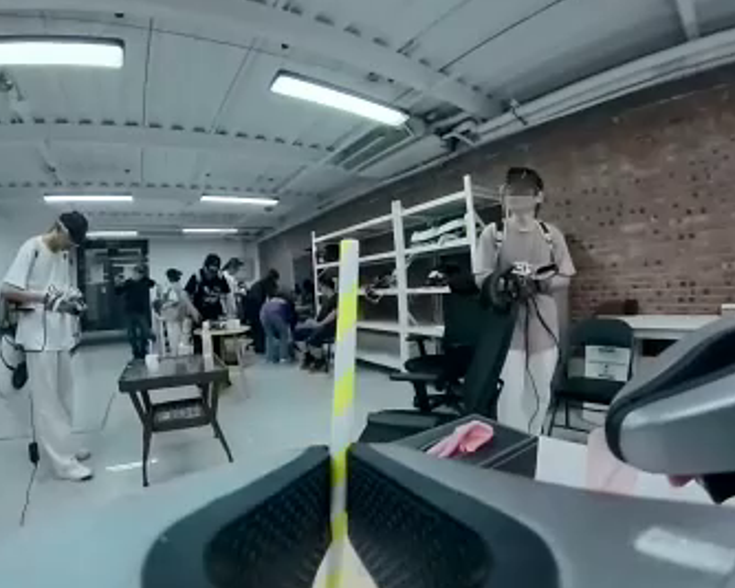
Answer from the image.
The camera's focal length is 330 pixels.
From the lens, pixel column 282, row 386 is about 347.9 cm away.
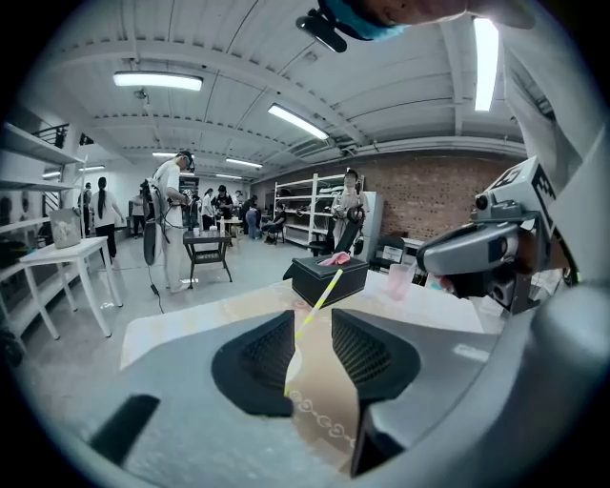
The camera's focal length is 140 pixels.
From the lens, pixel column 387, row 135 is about 247.2 cm away.
